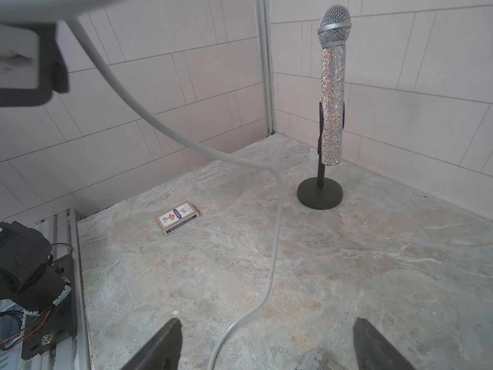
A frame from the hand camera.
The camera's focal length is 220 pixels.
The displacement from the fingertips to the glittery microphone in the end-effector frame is ten centimetres to the right, sixteen centimetres up and thirty-four centimetres forward.
